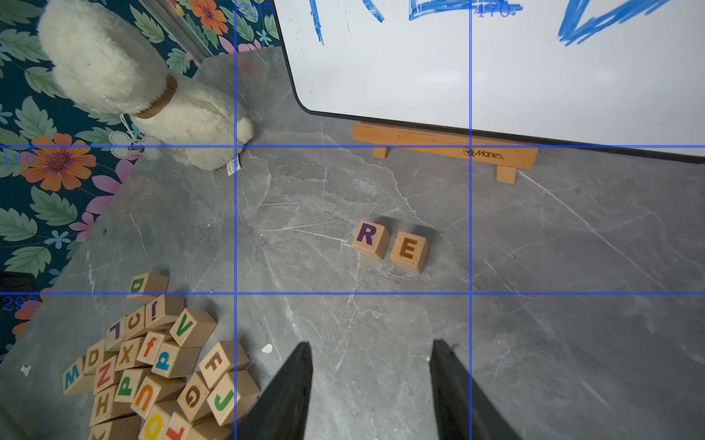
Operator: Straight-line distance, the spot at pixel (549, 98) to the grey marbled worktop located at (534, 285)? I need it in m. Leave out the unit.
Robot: 0.153
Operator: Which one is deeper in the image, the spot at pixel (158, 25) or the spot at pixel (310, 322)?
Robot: spot at pixel (158, 25)
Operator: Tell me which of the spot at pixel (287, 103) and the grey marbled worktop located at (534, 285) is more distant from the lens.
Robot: spot at pixel (287, 103)
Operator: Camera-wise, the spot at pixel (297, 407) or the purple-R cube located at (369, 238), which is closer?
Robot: spot at pixel (297, 407)
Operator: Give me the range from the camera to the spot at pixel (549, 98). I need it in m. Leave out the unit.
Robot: 0.205
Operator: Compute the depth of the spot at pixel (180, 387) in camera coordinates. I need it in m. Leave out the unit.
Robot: 0.283
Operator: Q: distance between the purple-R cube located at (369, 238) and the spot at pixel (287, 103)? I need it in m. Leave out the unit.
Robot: 0.317
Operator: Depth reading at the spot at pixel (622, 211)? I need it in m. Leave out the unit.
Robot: 0.228
